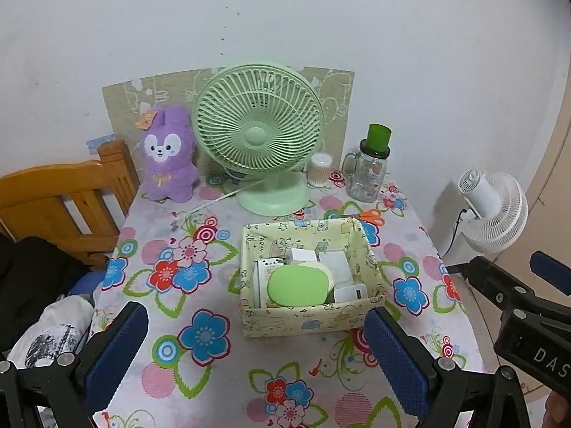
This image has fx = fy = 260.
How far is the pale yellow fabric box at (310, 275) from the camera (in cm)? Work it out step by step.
Real size ≈ 17.7 cm
Opposite edges: (307, 220), (315, 332)
Size in the image = √((315 - 307)² + (332 - 220)²) = 112 px
Distance = focal length × real size / size in the image = 260 × 17.7 / 112 = 41.1 cm
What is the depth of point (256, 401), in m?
0.315
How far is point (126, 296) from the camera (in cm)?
43.8
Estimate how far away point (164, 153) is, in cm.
54.5
